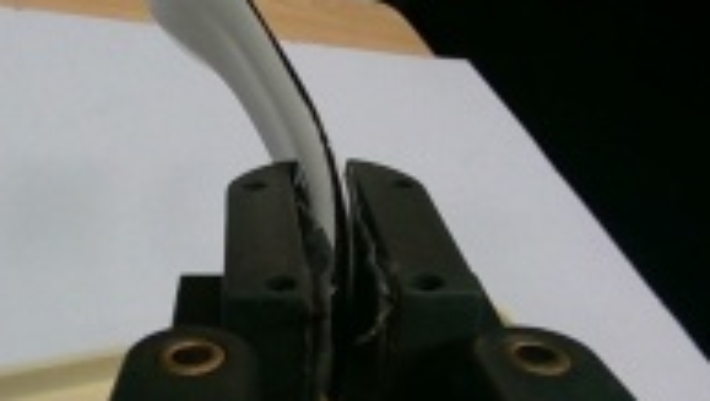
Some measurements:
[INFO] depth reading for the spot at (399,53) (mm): 668
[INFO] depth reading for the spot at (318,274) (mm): 91
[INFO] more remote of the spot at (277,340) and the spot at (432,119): spot at (432,119)
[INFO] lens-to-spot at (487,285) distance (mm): 486
